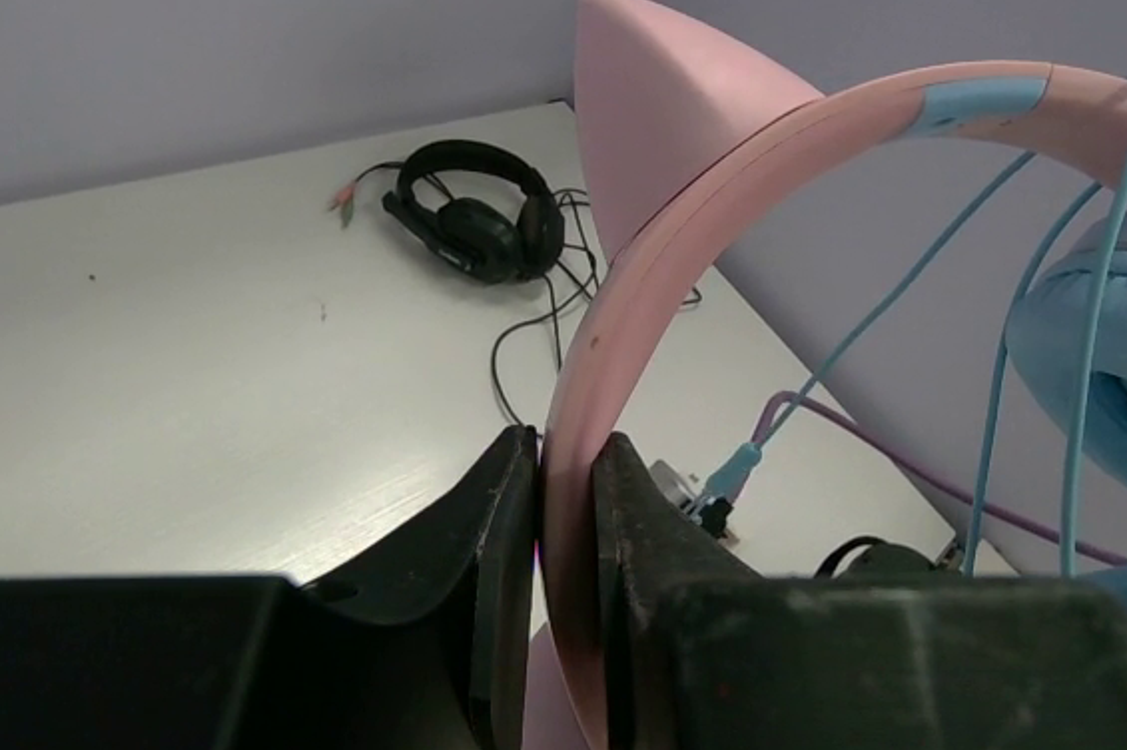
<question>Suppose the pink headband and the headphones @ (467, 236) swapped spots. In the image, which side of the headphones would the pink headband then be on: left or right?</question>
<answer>Left</answer>
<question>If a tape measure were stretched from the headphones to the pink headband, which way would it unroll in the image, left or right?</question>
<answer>Right</answer>
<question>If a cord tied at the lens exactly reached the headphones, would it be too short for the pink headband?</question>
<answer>No</answer>
